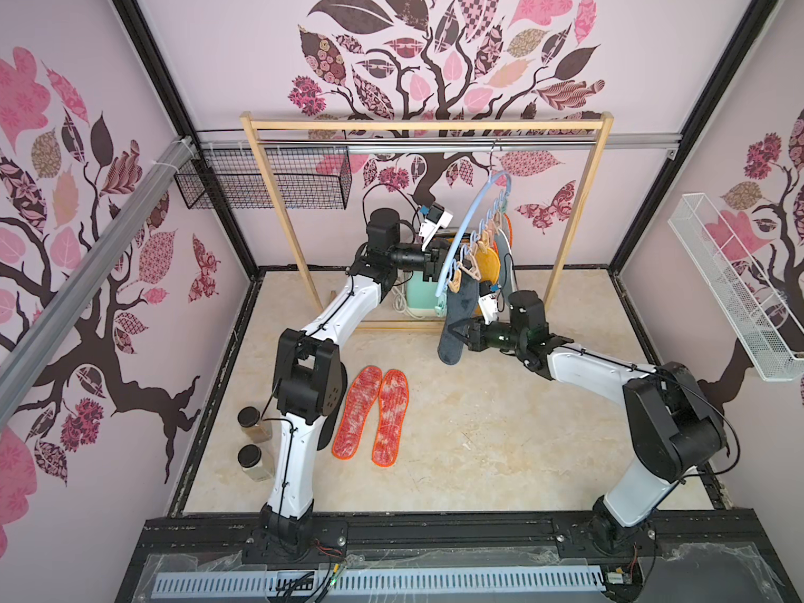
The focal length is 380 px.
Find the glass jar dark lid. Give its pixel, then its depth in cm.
(257, 429), 82.3 cm
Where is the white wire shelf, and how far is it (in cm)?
(771, 335), 68.2 cm
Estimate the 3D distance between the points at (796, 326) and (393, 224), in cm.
74.9
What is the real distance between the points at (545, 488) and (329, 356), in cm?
58.2
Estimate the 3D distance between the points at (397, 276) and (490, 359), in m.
0.40
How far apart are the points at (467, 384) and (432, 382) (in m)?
0.09
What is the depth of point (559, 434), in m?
0.90
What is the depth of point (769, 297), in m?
0.73
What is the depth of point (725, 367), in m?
0.85
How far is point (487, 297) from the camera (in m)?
0.81
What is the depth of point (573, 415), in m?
0.93
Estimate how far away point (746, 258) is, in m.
0.79
